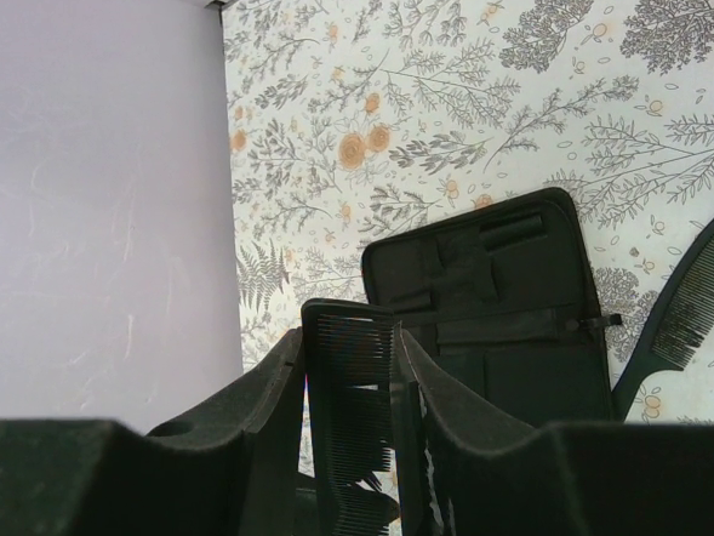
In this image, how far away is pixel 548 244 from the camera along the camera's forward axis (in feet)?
1.233

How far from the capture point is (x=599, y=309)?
360mm

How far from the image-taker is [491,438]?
70 mm

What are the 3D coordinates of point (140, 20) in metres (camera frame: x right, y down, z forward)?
(-0.299, -0.341, 0.657)

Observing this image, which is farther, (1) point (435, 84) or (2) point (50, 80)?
(2) point (50, 80)

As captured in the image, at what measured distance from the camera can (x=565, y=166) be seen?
37.5 centimetres

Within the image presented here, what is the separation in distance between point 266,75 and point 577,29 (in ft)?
1.307

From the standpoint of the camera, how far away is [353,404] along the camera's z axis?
0.152 metres

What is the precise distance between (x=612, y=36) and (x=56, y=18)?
24.28 inches

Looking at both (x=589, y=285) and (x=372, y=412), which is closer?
(x=372, y=412)

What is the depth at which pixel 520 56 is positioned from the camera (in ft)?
1.295

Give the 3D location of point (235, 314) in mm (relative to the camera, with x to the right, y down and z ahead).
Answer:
(-193, 74, 755)

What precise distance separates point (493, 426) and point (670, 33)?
36.2 centimetres

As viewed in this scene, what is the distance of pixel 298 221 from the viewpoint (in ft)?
1.966

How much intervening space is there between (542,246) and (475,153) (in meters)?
0.107

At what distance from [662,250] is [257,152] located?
1.626 ft

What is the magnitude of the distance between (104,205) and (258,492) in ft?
2.123

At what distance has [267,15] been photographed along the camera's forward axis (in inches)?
24.46

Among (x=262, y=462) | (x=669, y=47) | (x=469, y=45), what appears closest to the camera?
(x=262, y=462)

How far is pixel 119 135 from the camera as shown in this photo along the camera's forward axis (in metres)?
0.633

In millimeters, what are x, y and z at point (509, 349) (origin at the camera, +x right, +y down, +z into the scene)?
(131, 70, 406)

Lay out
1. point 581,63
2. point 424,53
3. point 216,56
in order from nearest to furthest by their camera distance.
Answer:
point 581,63, point 424,53, point 216,56

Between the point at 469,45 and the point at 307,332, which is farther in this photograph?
the point at 469,45
